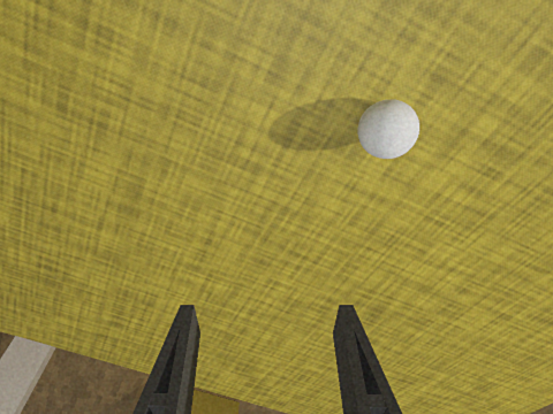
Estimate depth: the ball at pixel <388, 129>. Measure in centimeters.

19 cm

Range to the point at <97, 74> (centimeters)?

20 cm

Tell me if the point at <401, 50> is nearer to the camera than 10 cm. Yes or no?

no

